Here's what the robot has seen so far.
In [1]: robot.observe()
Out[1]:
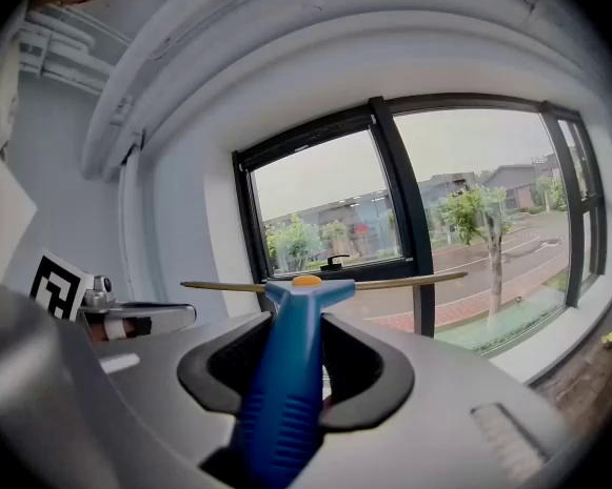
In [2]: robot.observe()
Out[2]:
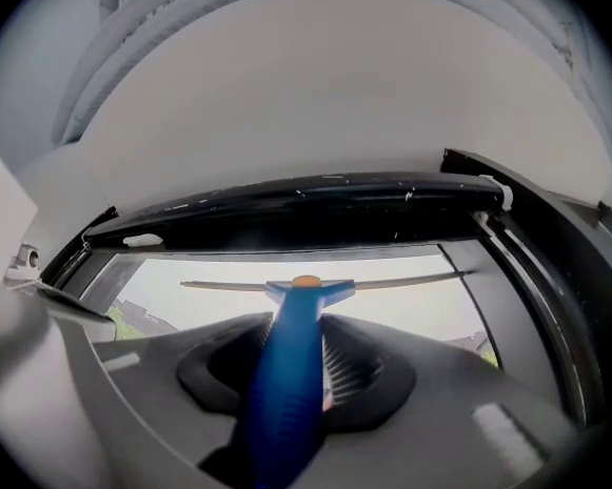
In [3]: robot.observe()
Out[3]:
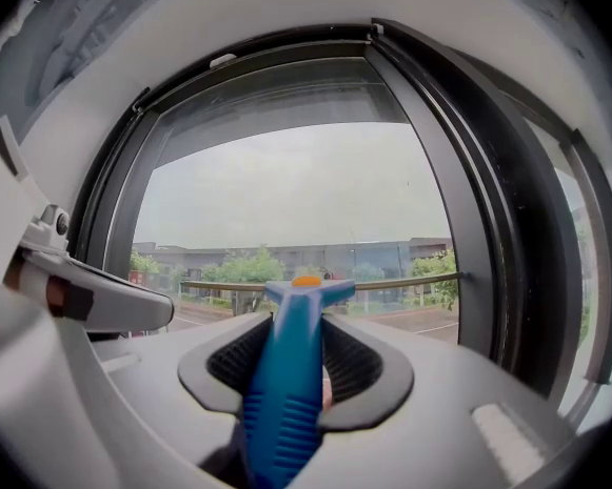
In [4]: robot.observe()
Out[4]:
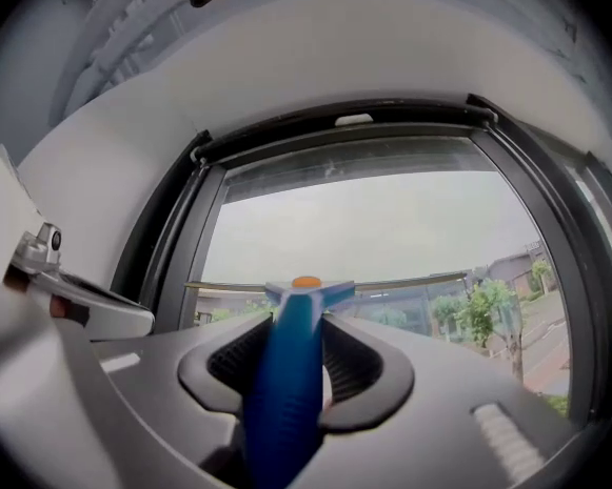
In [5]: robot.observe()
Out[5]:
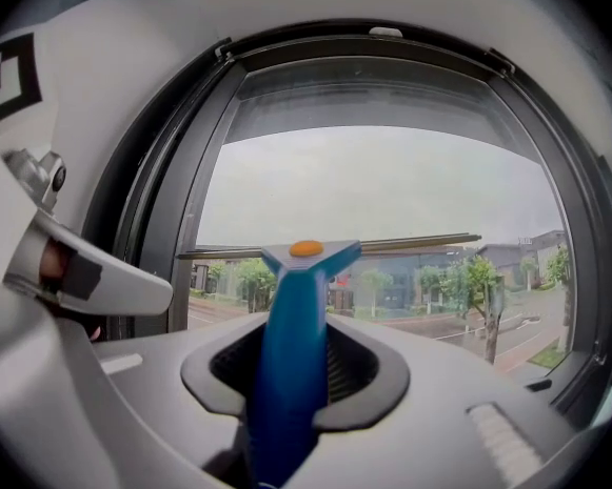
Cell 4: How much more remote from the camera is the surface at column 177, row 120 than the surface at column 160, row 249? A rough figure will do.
About 78 millimeters.
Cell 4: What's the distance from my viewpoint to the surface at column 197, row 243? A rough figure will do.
Looks like 307 millimeters.
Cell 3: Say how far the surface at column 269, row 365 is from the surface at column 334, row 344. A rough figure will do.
Best guess: 36 millimeters.
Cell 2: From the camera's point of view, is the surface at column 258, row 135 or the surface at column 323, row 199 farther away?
The surface at column 258, row 135 is the farther one.
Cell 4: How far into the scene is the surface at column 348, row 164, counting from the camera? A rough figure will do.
I'd say 341 millimeters.
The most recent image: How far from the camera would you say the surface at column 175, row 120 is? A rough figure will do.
It's 154 millimeters away.
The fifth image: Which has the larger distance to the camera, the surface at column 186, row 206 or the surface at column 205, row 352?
The farther one is the surface at column 186, row 206.
